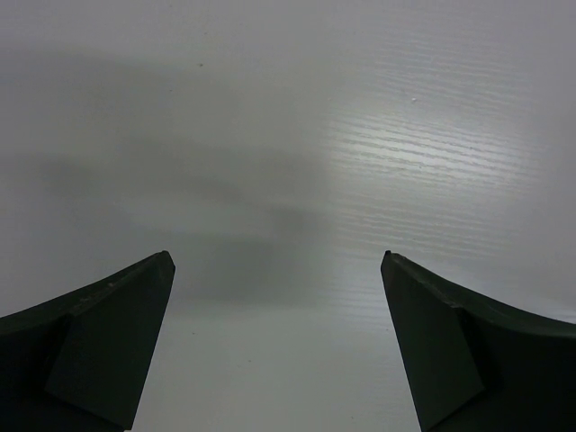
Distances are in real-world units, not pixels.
The estimated distance from the spot at pixel (246, 281) to the spot at pixel (63, 217) is 4.4 inches.
The estimated distance from the spot at pixel (358, 166) to the spot at pixel (209, 41) is 4.1 inches.
The estimated distance from the spot at pixel (497, 328) to the spot at pixel (423, 128) is 6.0 inches.
The camera depth at the spot at pixel (423, 128) is 7.8 inches.
As far as I can tell, the spot at pixel (497, 328) is 2.7 inches from the camera.
The estimated depth of the spot at pixel (358, 166) from the camera is 8.0 inches.
The depth of the spot at pixel (246, 281) is 8.5 inches.
